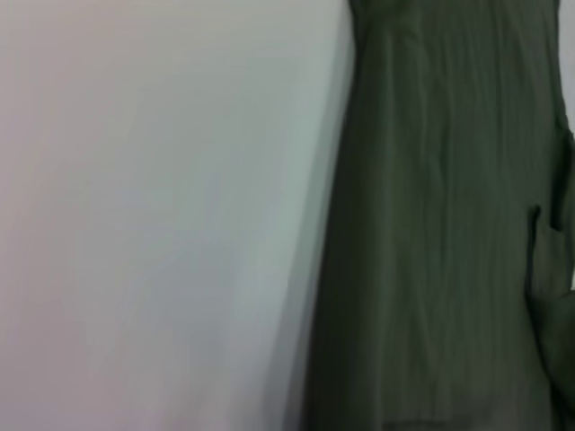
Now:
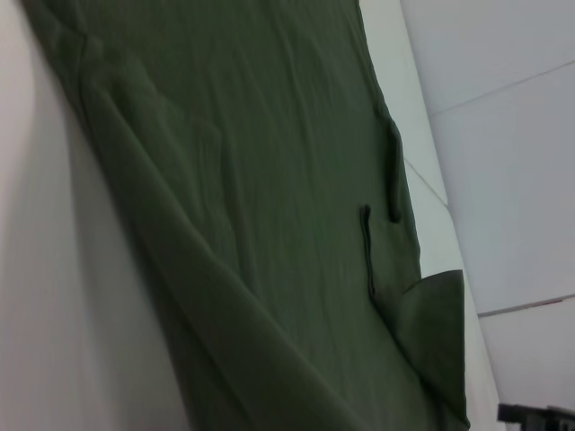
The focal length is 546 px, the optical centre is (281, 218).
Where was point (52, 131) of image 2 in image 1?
[340, 55]
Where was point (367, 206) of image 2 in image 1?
[537, 207]
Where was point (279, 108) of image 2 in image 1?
[485, 89]
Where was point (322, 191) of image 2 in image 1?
[505, 178]
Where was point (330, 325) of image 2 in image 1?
[493, 301]
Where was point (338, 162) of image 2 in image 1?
[520, 157]
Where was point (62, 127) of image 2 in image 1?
[346, 53]
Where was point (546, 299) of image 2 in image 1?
out of view
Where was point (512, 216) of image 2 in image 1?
out of view
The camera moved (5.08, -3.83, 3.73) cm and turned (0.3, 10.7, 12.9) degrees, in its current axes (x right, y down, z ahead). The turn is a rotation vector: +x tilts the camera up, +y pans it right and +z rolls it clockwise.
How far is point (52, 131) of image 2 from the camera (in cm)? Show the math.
In image 1: (340, 55)
Lens distortion: small
Corrected for the turn = (340, 55) rotated by (-0.3, -10.7, -12.9) degrees = (201, 60)
Parallax in x = 201 − 52 = 149 px
Pixels from centre = 201 − 281 = -80 px
Depth = (focal length × move right − pixels from centre × move ahead) ÷ parallax = (546 × 5.08 − (-80) × 3.73) ÷ 149 = (2773.68 − (-298.4)) ÷ 149 = 3072.08 ÷ 149 = 20.6 cm
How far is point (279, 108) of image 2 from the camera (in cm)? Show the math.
In image 1: (485, 89)
Lens distortion: small
Corrected for the turn = (485, 89) rotated by (-0.3, -10.7, -12.9) degrees = (344, 68)
Parallax in x = 344 − 279 = 65 px
Pixels from centre = 344 − 281 = 63 px
Depth = (focal length × move right − pixels from centre × move ahead) ÷ parallax = (546 × 5.08 − 63 × 3.73) ÷ 65 = (2773.68 − 234.99) ÷ 65 = 2538.69 ÷ 65 = 39.1 cm
